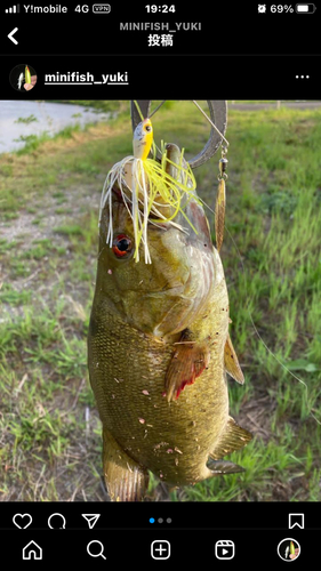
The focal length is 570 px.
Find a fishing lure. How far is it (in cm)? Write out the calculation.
Location: (147, 189)
Opposite edges: (138, 260), (150, 120)
Size in pixels = sqrt((150 - 138)^2 + (260 - 120)^2) = 141 px
True size ≈ 8.0 cm
Distance from the camera = focal length * true size / size in pixels = 570 * 8.0 / 141 = 32.3 cm
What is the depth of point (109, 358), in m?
0.367
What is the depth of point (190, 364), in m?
0.359
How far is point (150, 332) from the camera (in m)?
0.360
